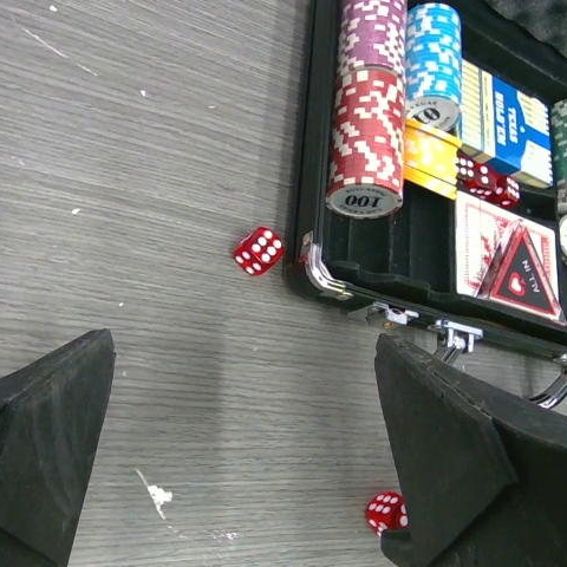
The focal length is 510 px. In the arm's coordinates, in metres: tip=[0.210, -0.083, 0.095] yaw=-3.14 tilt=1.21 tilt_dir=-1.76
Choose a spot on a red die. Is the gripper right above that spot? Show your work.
Red die: at (260, 248)
Where the gripper would land: (152, 377)
Error right in the picture: about 0.043 m
Error up in the picture: about 0.061 m
Picture right, in the arm's axes = (cos(yaw), sin(yaw)) = (cos(-3.14), sin(-3.14)) = (-1.000, -0.002)
Picture up, in the arm's axes = (-sin(yaw), cos(yaw)) = (0.002, -1.000)
Move = error right * picture right + error up * picture up = 0.043 * (-1.000, -0.002) + 0.061 * (0.002, -1.000) = (-0.043, -0.061) m
Goal = tip + move = (0.210, -0.083) + (-0.043, -0.061) = (0.167, -0.144) m
Length of the move = sqrt((-0.043)^2 + (-0.061)^2) = 0.075 m
Lined up (within 0.02 m)? 0.075 >= 0.02, so no
